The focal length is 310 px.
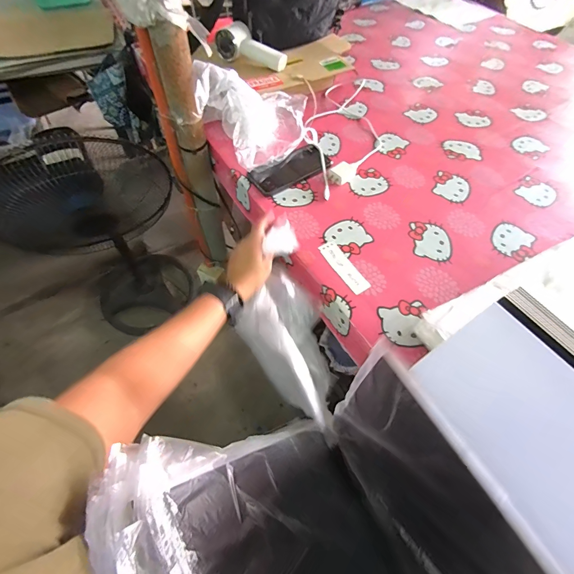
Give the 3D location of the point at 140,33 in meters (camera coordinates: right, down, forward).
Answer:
(-0.229, -0.397, 0.490)

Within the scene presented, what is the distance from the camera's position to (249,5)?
2.155ft

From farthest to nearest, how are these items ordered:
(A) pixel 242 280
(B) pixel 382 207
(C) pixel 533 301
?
1. (B) pixel 382 207
2. (A) pixel 242 280
3. (C) pixel 533 301

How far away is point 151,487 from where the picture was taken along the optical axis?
200mm

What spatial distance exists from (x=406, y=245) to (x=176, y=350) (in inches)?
15.86

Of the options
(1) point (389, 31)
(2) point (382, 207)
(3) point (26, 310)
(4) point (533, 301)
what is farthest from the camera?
(3) point (26, 310)

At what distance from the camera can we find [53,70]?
1131 mm

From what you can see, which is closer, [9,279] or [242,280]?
[242,280]

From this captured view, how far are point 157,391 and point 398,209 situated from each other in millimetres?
497

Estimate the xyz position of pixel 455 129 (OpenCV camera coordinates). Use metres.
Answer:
(0.389, -0.362, 0.721)

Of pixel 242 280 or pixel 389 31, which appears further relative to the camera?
pixel 389 31

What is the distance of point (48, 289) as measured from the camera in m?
1.375

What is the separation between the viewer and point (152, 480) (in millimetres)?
203

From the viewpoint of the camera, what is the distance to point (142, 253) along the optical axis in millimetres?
1474

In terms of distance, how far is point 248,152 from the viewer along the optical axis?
627 mm

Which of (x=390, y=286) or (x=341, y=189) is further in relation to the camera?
(x=341, y=189)

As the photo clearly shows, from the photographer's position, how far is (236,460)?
0.887 ft

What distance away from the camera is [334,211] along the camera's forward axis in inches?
22.71

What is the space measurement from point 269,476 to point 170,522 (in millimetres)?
122

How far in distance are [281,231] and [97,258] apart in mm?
1289

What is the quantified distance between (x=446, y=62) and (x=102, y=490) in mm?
1197

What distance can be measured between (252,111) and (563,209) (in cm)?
63.4

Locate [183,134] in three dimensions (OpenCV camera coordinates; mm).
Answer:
(-206, -303, 622)
